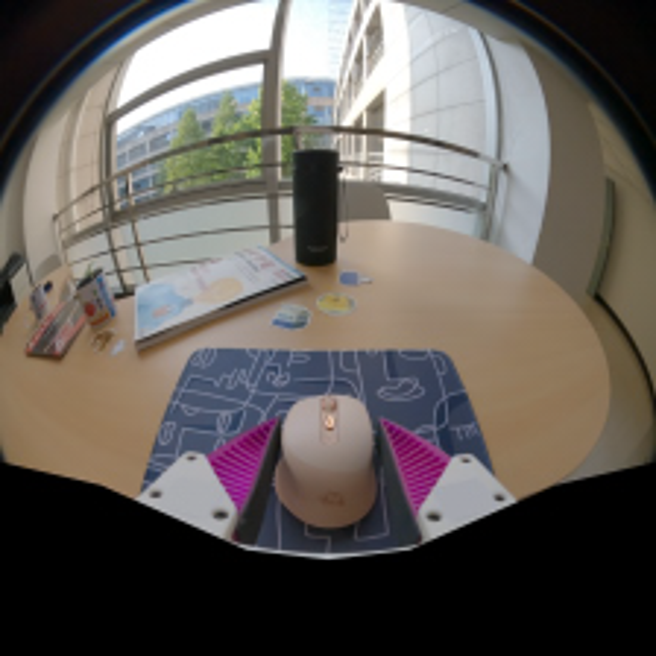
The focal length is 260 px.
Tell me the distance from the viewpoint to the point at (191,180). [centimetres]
about 134.9 cm
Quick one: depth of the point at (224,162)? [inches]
about 51.0 in
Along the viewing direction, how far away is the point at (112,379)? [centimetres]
about 23.3 cm
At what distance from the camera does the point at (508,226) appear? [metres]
about 1.336 m
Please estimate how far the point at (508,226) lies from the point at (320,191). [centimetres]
about 164.4 cm
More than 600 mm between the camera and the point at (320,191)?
no
